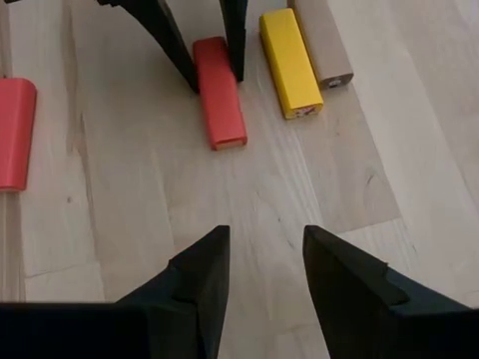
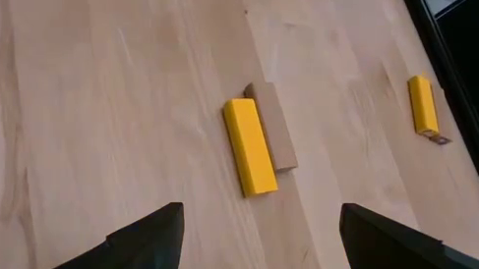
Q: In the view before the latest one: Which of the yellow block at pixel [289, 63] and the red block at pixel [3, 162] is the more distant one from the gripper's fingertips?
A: red block
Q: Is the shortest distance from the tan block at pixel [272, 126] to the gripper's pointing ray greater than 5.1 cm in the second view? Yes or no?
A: no
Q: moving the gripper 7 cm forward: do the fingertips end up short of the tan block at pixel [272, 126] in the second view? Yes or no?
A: yes
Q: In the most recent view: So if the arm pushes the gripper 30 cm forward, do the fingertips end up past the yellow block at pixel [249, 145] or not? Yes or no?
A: yes
